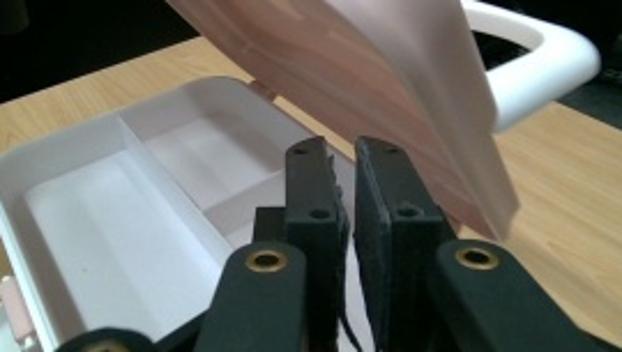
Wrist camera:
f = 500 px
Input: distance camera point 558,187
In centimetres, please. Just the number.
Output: 42.9
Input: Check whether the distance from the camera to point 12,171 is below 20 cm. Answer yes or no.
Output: no
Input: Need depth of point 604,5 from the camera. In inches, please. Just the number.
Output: 71.6
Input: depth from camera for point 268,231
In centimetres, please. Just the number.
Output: 8.8
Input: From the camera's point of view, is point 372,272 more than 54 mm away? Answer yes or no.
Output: yes
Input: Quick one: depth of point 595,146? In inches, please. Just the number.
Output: 18.6
